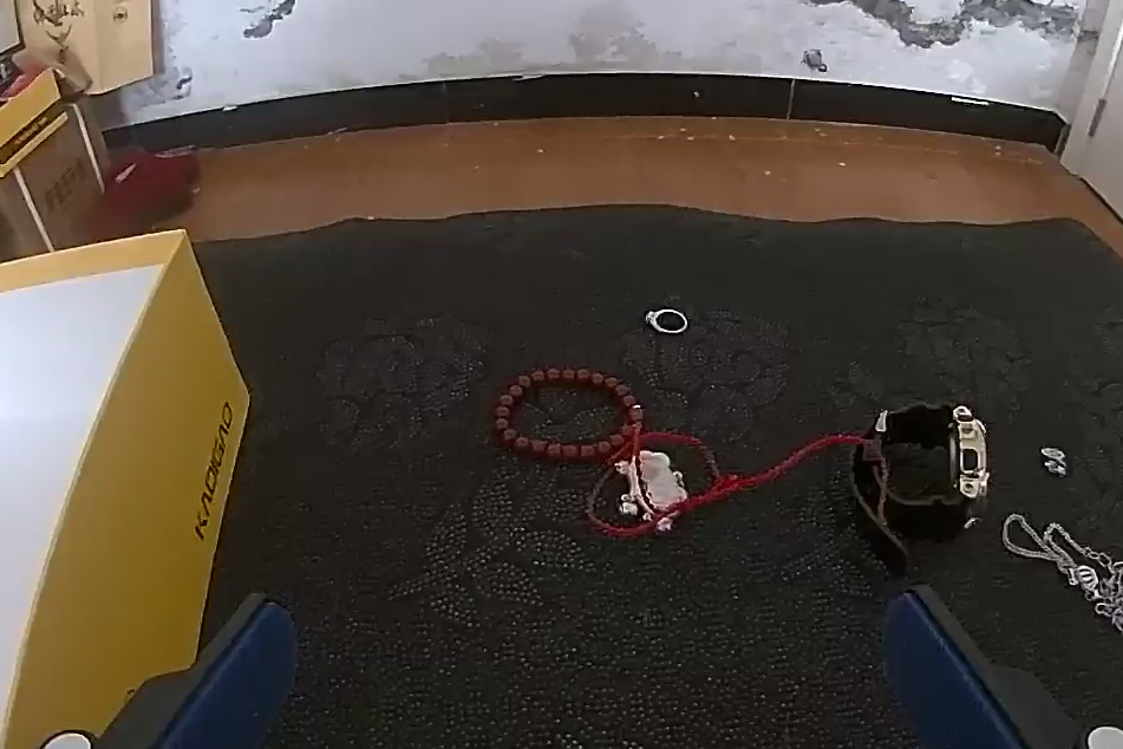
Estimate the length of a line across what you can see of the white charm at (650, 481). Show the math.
Real size ≈ 3.6 cm
Opposite edges: (646, 451), (657, 529)
Size in pixels = sqrt((657 - 646)^2 + (529 - 451)^2) = 79 px
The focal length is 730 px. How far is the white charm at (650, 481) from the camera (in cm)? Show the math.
Distance = focal length * real size / size in pixels = 730 * 3.6 / 79 = 33.3 cm
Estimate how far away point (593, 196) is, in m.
1.339
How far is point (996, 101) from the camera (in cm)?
155.4
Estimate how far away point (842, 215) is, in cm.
131.4
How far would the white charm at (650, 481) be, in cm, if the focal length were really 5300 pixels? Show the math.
Distance = focal length * real size / size in pixels = 5300 * 3.6 / 79 = 241.5 cm
